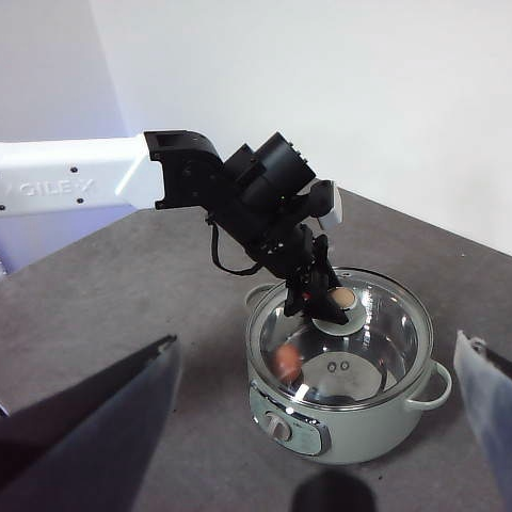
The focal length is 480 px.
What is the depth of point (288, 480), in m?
0.603
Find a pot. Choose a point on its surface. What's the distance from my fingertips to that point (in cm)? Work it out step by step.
Where the fingertips would meet: pixel (327, 347), depth ≈ 13.4 cm
Pot: pixel (336, 389), depth ≈ 67.1 cm
Forward = object depth − fingertip depth = 67.1 − 13.4 = 53.7 cm
Right of the fingertips ≈ 1.3 cm
Down from the fingertips ≈ 16.3 cm
Total distance = √(forward² + right² + down²) = √(53.7² + 1.3² + 16.3²) = 56.1 cm
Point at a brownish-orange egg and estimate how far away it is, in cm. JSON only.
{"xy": [287, 356], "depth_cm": 66.1}
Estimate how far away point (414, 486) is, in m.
0.597
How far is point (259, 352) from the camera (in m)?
0.606
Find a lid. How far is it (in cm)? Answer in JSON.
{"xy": [326, 365], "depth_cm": 70.0}
